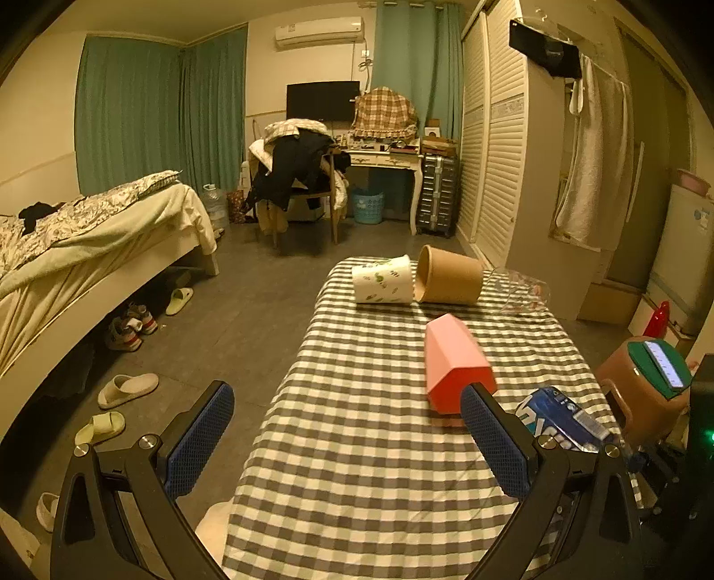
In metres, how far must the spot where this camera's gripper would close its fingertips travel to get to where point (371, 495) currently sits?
0.117

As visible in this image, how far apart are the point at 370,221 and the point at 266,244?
1004 millimetres

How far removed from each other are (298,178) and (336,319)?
137.5 centimetres

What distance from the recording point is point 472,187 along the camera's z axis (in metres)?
1.859

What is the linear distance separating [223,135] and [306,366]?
132.31 inches

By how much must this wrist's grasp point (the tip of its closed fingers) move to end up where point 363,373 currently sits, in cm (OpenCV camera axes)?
(1.8, 3.7, 15.5)

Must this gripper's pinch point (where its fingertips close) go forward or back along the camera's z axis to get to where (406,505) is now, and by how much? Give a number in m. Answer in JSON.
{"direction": "forward", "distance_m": 0.031}

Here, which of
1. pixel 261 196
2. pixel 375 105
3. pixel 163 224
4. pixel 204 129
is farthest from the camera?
pixel 204 129

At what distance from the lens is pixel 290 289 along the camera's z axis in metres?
1.466

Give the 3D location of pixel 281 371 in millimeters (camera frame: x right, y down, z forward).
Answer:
(-237, 239, 961)

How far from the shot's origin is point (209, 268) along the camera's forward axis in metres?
1.562

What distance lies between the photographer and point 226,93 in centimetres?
224.1

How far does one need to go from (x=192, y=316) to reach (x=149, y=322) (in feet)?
0.768

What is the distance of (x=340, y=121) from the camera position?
221.2 cm

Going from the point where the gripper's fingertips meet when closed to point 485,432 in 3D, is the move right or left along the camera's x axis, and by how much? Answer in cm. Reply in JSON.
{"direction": "right", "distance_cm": 5.1}

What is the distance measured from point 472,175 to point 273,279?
1689mm

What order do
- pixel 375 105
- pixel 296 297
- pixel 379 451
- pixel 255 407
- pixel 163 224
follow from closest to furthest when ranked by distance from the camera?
1. pixel 379 451
2. pixel 255 407
3. pixel 163 224
4. pixel 296 297
5. pixel 375 105

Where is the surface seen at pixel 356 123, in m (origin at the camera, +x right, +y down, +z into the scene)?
(0.088, -1.667, 2.110)

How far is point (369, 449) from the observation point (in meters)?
0.207

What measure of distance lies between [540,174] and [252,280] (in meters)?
1.619

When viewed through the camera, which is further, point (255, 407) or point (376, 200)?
point (376, 200)

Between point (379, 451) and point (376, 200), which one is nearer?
point (379, 451)

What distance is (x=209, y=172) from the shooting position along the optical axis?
280.8 centimetres

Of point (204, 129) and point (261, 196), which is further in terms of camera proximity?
point (204, 129)

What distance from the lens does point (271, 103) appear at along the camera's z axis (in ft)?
7.377

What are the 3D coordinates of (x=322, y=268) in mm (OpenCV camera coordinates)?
(-151, -234, 1693)

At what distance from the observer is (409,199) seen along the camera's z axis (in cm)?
240.9
